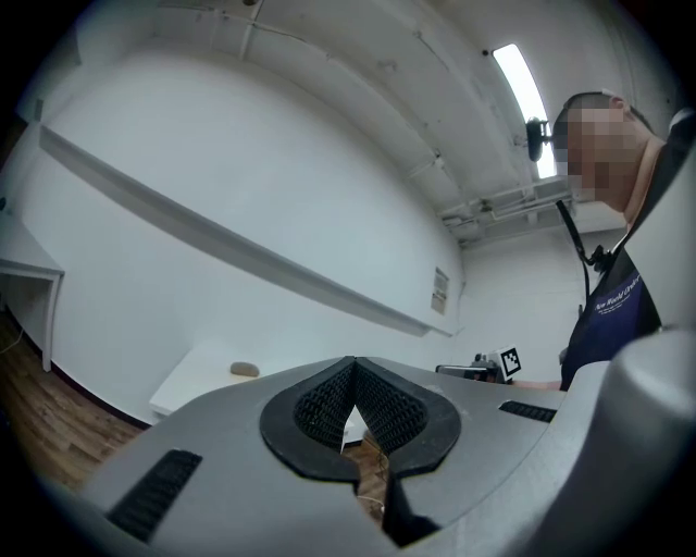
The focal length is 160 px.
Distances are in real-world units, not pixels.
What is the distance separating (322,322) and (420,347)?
5.070 ft

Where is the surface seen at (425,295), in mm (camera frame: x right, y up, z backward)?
(920, -224, -1921)

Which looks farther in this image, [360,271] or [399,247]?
[399,247]

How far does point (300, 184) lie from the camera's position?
1116 mm

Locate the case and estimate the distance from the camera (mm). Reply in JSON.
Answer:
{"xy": [245, 371], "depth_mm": 761}

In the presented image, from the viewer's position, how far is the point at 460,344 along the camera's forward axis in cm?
223.6

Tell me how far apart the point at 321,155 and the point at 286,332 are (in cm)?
150.7

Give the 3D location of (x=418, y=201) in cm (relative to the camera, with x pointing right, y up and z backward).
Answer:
(91.4, 103.4, -204.1)

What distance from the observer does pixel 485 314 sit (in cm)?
212.2

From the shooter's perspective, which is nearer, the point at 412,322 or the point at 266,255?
the point at 266,255

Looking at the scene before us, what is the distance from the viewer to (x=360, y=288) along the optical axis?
136.3 cm

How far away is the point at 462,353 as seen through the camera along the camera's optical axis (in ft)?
7.061

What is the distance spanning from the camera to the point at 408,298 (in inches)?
67.55

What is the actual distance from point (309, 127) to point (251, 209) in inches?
39.61

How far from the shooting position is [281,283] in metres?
1.174

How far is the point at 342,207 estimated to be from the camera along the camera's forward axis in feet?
4.340

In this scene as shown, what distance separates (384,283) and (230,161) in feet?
5.162

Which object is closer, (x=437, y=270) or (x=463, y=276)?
(x=437, y=270)
